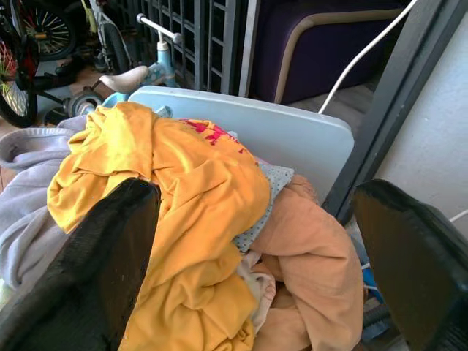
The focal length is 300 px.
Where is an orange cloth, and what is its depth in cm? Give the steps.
Location: (308, 248)
Opposite edges: (265, 264), (358, 262)
Apparent size = √((358 - 265)² + (264 - 262)²) = 93 px
Physical size ≈ 7.7 cm
Distance = focal length × physical size / apparent size = 300 × 7.7 / 93 = 24.8 cm
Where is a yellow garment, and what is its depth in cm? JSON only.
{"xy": [195, 305], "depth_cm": 19.5}
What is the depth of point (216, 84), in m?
1.123
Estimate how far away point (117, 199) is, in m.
0.079
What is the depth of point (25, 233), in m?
0.218
